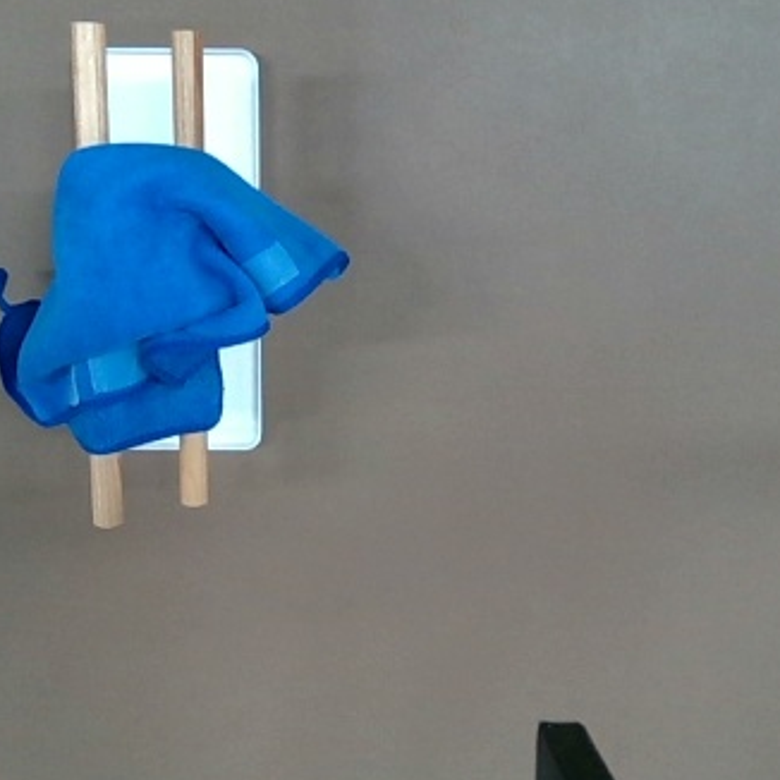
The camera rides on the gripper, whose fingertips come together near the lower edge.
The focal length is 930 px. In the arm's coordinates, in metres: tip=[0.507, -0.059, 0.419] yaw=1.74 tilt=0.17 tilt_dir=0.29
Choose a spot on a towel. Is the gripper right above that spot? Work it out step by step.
Towel: pixel (178, 257)
Where the gripper would land: (293, 319)
Error right in the picture ≈ -0.048 m
Error up in the picture ≈ 0.057 m
Picture right, in the arm's axes = (cos(yaw), sin(yaw)) = (cos(1.74), sin(1.74)) = (-0.168, 0.986)
Picture up, in the arm's axes = (-sin(yaw), cos(yaw)) = (-0.986, -0.168)
Move = error right × picture right + error up × picture up = -0.048 × (-0.168, 0.986) + 0.057 × (-0.986, -0.168) = (-0.048, -0.057) m
Goal = tip + move = (0.507, -0.059) + (-0.048, -0.057) = (0.459, -0.116) m
Length of the move = √((-0.048)² + (-0.057)²) = 0.075 m
Lined up (within 0.02 m)? 0.075 ≥ 0.02, so no
